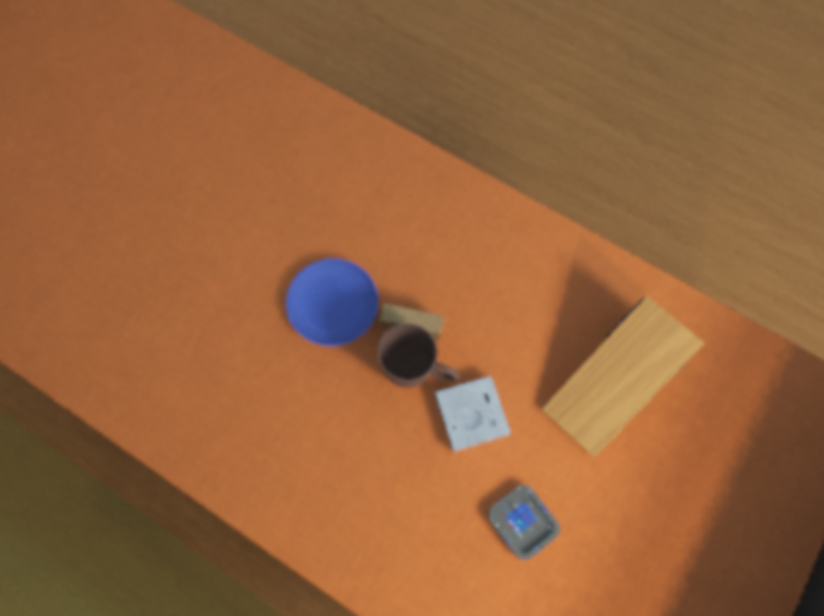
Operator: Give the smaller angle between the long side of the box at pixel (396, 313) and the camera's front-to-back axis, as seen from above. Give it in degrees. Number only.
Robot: 81
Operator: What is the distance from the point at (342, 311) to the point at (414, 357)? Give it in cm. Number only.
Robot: 13.2
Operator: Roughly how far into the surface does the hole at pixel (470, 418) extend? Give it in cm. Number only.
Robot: 0.8
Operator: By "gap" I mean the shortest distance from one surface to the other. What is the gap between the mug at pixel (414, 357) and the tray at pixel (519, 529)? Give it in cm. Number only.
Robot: 16.9
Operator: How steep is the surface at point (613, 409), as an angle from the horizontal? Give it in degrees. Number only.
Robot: 23
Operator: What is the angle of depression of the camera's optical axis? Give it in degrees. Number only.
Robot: 72
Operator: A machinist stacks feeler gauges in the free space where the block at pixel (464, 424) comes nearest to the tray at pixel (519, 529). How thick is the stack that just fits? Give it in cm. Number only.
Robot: 7.1
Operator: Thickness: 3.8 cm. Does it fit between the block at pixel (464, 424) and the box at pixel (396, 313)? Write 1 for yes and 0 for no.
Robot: 1
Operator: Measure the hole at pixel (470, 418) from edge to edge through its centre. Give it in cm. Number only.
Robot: 3.2
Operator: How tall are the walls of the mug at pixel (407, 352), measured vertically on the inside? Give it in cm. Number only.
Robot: 7.8
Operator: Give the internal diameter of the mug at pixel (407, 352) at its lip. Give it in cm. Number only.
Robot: 7.8
